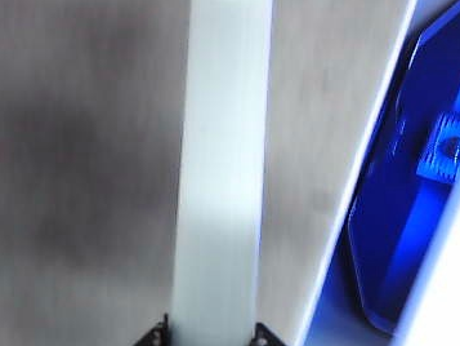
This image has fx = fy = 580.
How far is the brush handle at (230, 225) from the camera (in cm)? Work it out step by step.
Actual size ~ 1.7 cm
Opposite edges: (177, 221), (261, 228)
Apparent size = sqrt((261 - 177)**2 + (228 - 221)**2) = 84 px
Depth = focal length * actual size / apparent size = 580 * 1.7 / 84 = 11.7 cm
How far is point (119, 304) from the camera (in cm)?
25.1
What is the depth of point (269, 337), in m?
0.12
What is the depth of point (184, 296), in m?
0.12
